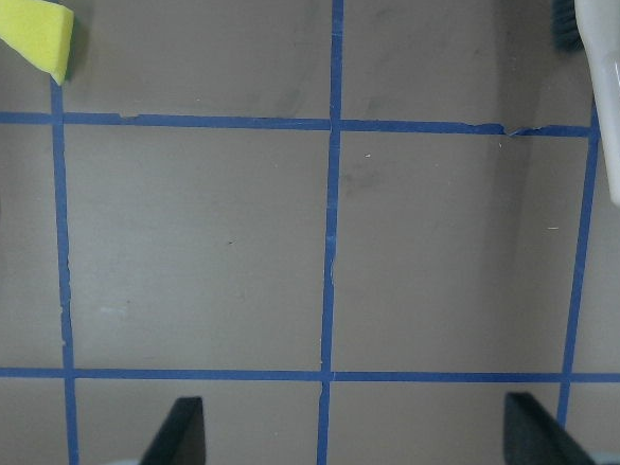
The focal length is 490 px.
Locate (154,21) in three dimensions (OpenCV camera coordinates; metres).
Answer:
(-0.134, -0.182, 0.422)

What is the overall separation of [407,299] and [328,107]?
0.638 ft

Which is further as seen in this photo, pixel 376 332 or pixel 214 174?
pixel 376 332

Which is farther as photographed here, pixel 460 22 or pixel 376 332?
pixel 376 332

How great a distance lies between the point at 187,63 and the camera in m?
0.43

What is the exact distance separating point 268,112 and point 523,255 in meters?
0.27

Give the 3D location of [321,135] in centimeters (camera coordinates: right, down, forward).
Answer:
(1.1, -8.8, 43.9)

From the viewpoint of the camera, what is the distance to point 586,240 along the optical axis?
0.46m

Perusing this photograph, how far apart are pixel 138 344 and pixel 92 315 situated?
0.166 feet

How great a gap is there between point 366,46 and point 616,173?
0.23 meters

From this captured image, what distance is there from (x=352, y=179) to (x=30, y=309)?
0.33 m

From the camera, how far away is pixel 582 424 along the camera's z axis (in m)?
0.49

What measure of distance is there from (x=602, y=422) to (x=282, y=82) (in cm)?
46.3

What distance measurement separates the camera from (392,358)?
1.570 ft

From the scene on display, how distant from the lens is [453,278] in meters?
0.47

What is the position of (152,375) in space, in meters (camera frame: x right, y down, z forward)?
(-0.153, 0.138, 0.479)

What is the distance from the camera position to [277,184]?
44.7 centimetres

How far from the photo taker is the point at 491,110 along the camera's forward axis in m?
0.44

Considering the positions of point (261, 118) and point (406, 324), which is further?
point (406, 324)

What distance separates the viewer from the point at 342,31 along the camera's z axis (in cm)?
42.4

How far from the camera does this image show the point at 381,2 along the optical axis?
16.52 inches
